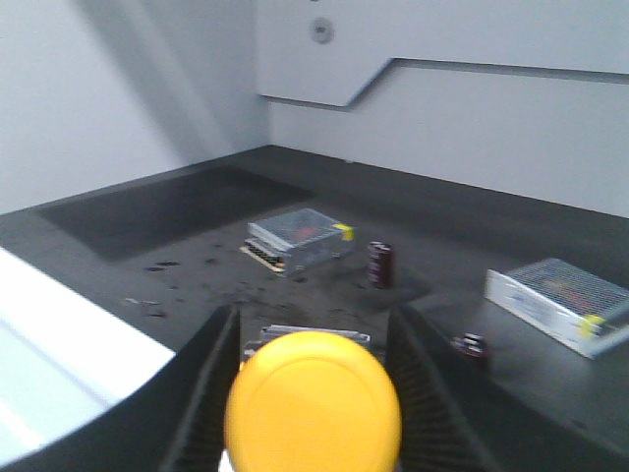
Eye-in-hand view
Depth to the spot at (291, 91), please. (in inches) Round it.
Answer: Roughly 47 inches from the viewpoint.
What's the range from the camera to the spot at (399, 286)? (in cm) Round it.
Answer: The camera is 62 centimeters from the spot at (399, 286).
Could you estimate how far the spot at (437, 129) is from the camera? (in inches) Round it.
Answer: Roughly 40 inches from the viewpoint.
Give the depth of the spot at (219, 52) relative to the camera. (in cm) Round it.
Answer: Close to 111 centimeters.
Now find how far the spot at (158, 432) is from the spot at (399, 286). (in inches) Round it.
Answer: approx 22 inches
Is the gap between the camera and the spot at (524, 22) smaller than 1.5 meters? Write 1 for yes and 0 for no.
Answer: 1
